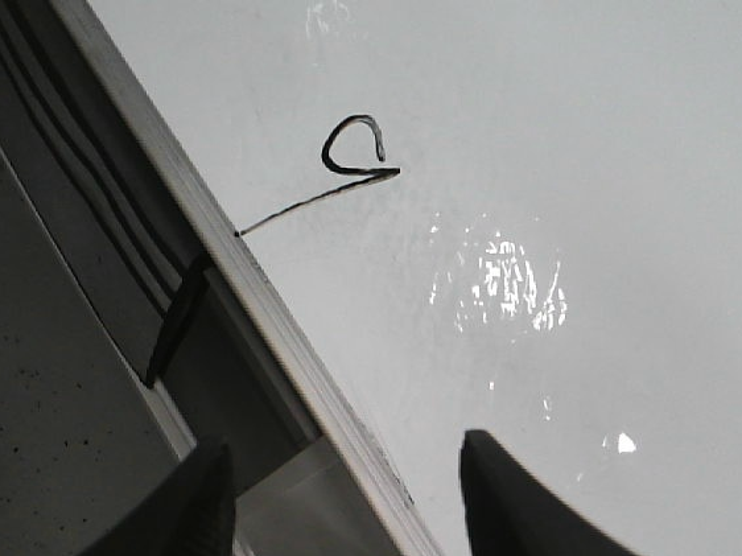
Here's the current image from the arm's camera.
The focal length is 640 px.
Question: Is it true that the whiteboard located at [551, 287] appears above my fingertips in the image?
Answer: Yes.

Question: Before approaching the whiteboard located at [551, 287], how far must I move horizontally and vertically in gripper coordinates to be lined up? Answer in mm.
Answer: 96 millimeters to the right, 29 millimeters down.

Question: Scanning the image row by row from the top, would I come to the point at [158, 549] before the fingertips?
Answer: No.

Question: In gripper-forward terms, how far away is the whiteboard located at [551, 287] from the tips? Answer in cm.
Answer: Roughly 18.9 centimeters.

